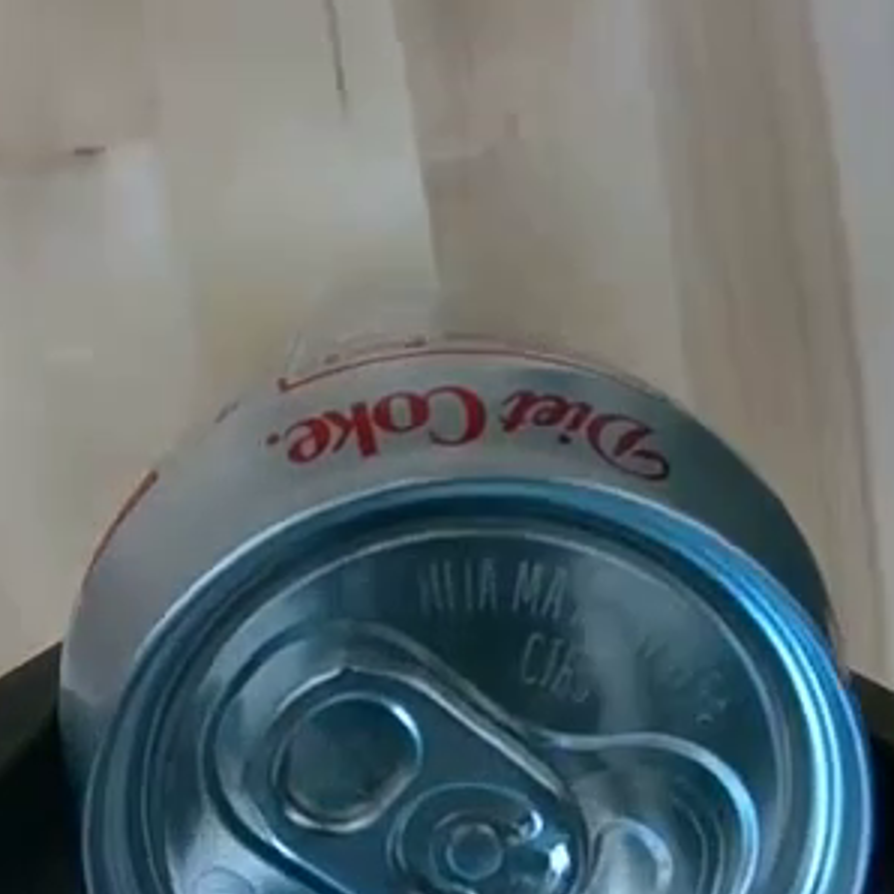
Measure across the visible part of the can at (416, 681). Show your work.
Actual size ≈ 5.7 cm
Opposite edges: (64, 681), (844, 681)
Size in the image = 844 - 64 = 780 px
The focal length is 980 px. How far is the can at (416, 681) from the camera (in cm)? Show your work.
Depth = focal length * actual size / size in the image = 980 * 5.7 / 780 = 7.2 cm
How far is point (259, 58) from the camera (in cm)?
16.5
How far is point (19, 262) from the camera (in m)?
0.17
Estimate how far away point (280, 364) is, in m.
0.17
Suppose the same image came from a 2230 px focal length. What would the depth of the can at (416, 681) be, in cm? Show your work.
Depth = focal length * actual size / size in the image = 2230 * 5.7 / 780 = 16.3 cm
